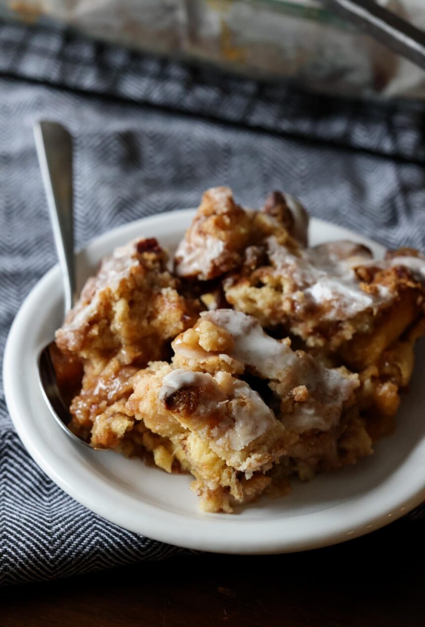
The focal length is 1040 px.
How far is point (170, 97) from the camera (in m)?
0.619
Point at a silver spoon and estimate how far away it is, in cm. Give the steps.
Location: (64, 242)
Edge pixels: (56, 124), (74, 440)
Size in pixels = sqrt((74 - 56)^2 + (440 - 124)^2) = 317 px
True size ≈ 14.1 cm
Depth = focal length * true size / size in pixels = 1040 * 14.1 / 317 = 46.3 cm
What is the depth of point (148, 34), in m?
0.603
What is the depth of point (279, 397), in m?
0.368
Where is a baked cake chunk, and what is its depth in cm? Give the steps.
Location: (127, 308)
Edge pixels: (78, 355), (167, 271)
Size in pixels = sqrt((167 - 78)^2 + (355 - 271)^2) = 122 px
True size ≈ 4.6 cm
Depth = focal length * true size / size in pixels = 1040 * 4.6 / 122 = 39.2 cm
